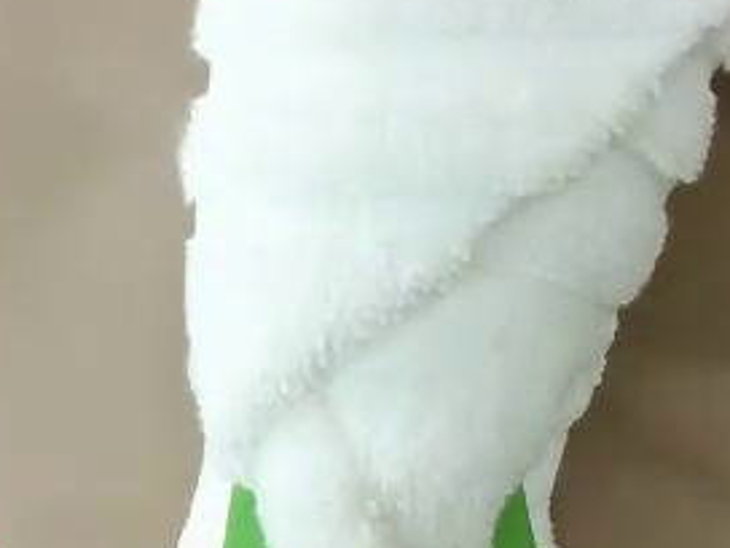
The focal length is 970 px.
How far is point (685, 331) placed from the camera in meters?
0.193

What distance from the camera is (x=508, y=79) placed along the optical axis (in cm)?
10.7

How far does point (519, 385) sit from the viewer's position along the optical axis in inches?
4.46

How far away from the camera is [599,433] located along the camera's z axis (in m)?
0.204

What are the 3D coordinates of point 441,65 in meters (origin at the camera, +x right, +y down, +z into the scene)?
(0.009, -0.023, 0.107)

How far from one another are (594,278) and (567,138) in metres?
0.018

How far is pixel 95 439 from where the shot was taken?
0.964ft

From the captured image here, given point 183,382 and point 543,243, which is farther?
point 183,382

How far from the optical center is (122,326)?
0.286 meters

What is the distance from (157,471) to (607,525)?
0.137 meters

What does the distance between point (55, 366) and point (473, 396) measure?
8.84 inches

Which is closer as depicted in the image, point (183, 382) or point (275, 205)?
point (275, 205)

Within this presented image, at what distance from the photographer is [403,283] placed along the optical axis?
109 millimetres

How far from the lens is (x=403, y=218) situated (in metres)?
0.109

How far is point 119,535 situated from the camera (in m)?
0.289

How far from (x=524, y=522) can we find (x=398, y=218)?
0.136ft

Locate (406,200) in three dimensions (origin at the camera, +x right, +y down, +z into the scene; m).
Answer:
(0.005, -0.008, 0.109)

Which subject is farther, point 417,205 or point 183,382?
point 183,382

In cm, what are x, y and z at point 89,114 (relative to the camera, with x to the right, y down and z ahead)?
(-8.6, -5.0, 29.3)

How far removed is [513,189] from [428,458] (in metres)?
0.032

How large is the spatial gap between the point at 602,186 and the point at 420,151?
22 mm
